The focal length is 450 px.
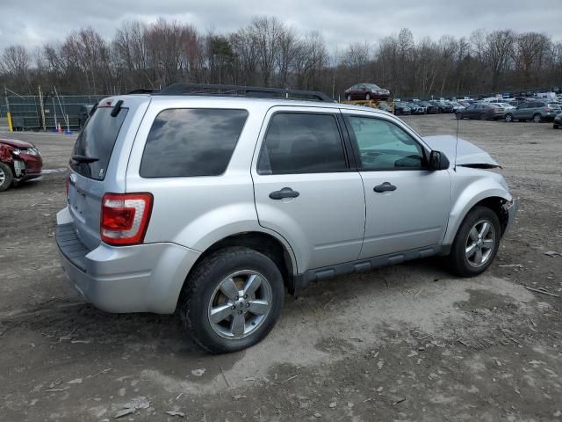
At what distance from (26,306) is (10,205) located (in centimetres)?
495

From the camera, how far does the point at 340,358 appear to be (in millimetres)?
3285

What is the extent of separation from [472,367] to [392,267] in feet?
6.35

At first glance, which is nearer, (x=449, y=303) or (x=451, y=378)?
(x=451, y=378)

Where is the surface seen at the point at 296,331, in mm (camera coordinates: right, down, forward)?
(126, 985, 3662)

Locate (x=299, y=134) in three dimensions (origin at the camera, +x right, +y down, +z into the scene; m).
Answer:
(0.14, -0.60, 3.53)

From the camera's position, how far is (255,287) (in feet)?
10.8

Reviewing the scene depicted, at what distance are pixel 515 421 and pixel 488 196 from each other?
8.25 feet

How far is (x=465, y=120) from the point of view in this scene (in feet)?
133

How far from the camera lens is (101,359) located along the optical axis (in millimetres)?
3232

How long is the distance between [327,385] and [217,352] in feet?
2.72

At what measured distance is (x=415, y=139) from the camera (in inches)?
166

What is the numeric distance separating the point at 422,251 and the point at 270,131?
1986mm

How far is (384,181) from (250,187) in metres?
1.32

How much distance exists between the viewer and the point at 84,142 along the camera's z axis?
3.46m

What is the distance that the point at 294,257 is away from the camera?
344cm

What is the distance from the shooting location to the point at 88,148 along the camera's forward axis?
131 inches

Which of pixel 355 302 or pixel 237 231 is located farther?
pixel 355 302

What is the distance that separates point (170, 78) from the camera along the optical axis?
7912 cm

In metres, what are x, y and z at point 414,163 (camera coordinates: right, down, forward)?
(1.25, -0.45, 4.16)

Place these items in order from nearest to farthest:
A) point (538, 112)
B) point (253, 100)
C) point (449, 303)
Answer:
point (253, 100) → point (449, 303) → point (538, 112)

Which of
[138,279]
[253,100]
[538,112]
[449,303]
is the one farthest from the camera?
[538,112]
